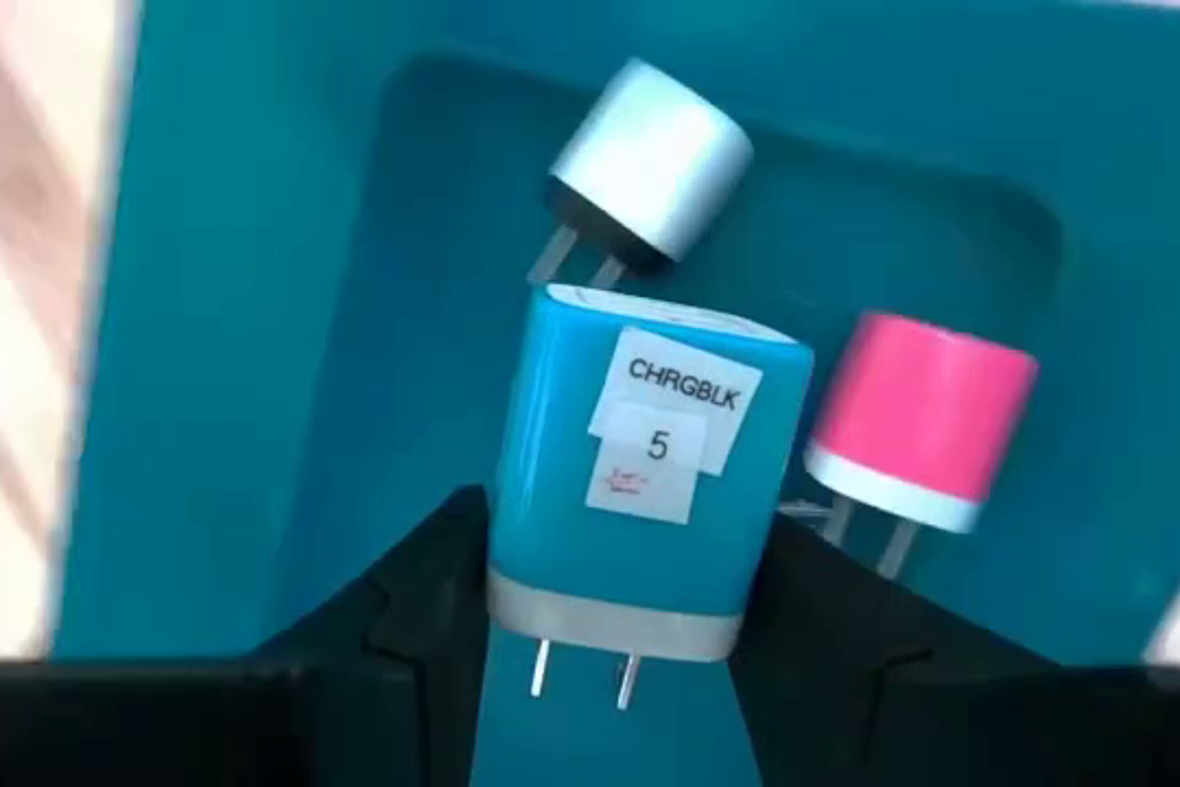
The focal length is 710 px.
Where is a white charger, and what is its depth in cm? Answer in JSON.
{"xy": [650, 160], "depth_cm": 14.1}
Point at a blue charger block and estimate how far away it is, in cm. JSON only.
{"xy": [643, 473], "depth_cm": 7.9}
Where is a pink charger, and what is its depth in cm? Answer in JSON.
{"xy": [921, 420], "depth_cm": 12.8}
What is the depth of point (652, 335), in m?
0.076
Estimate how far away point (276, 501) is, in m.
0.213
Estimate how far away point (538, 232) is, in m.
0.182
